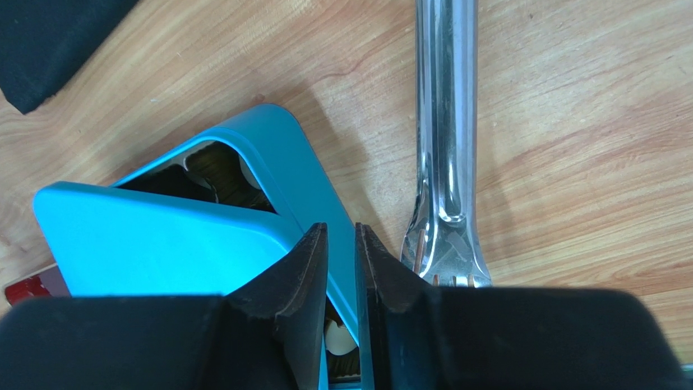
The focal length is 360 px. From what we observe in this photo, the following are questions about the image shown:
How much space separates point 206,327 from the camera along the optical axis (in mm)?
32

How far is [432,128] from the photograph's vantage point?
17.5cm

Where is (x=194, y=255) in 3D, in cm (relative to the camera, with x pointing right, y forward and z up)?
(-7.9, 18.6, -3.1)

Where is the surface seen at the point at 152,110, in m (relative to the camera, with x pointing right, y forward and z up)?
(-0.135, 0.248, 0.059)

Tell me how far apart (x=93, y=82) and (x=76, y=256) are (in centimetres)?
12.2

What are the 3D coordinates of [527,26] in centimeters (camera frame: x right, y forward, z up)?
(8.4, 16.7, 7.8)

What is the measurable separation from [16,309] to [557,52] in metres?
0.202

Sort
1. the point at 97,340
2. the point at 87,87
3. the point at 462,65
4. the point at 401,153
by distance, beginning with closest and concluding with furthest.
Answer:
the point at 97,340 < the point at 462,65 < the point at 401,153 < the point at 87,87

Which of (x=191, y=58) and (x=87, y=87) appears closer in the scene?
(x=191, y=58)

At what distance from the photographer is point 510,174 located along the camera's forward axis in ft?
0.656

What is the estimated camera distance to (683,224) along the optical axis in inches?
7.36

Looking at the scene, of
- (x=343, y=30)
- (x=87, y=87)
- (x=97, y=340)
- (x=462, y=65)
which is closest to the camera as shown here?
(x=97, y=340)

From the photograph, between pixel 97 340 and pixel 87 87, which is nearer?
pixel 97 340

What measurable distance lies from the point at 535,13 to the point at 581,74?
3.6 centimetres

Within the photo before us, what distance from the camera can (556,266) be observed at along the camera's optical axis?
0.710 feet

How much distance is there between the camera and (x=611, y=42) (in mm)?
161

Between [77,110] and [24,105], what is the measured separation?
0.035 meters

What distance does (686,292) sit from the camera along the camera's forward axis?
202 millimetres

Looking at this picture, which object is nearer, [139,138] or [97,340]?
[97,340]

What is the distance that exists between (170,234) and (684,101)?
0.252 m

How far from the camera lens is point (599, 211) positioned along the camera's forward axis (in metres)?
0.195

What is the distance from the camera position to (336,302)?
0.199m

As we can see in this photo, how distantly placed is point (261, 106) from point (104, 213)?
0.347 ft
